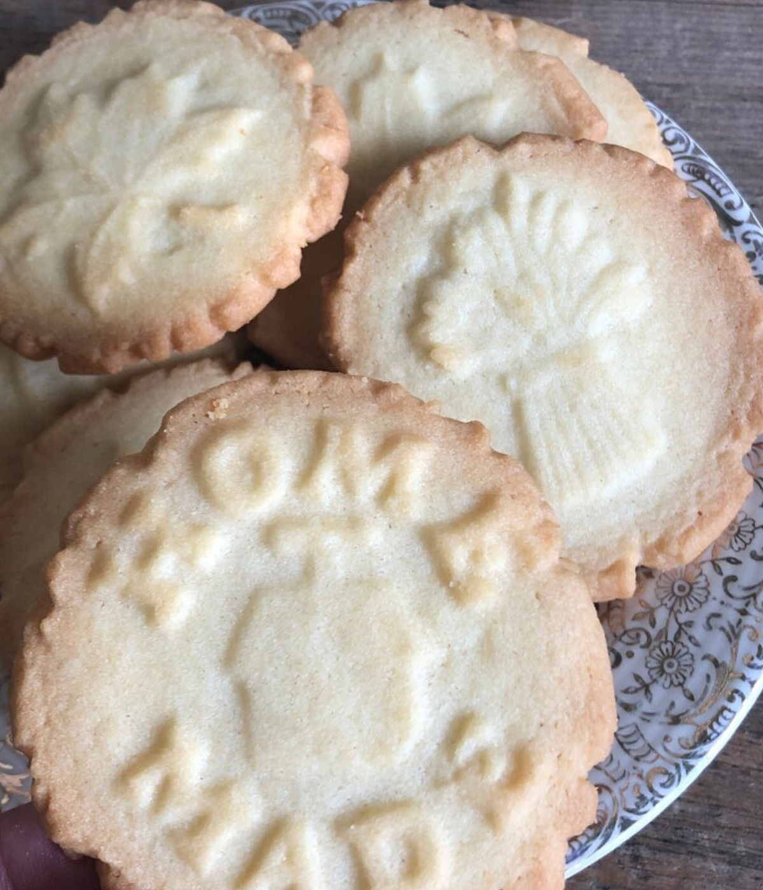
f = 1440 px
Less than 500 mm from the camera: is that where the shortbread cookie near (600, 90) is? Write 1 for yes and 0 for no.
1

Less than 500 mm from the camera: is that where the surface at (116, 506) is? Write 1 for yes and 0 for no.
1

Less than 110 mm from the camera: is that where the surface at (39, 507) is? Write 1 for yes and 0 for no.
0

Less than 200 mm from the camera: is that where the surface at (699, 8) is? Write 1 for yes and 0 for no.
0

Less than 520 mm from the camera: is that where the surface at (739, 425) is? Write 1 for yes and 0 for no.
1

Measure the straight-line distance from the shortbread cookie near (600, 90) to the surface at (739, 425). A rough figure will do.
74 mm

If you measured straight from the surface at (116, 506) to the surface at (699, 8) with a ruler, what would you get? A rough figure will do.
188 mm

